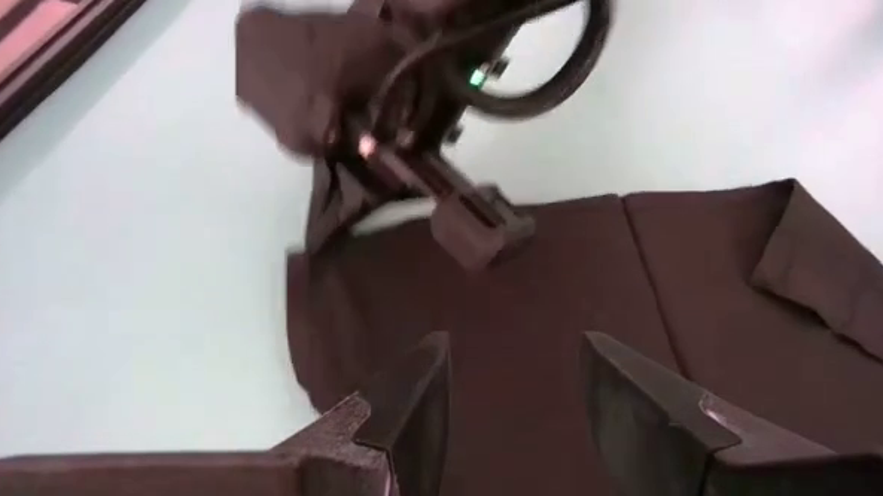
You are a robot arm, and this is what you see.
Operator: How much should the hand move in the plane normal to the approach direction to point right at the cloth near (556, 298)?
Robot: Right by 4.4 centimeters / down by 6.4 centimeters
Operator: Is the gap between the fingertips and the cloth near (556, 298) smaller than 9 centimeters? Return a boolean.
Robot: False
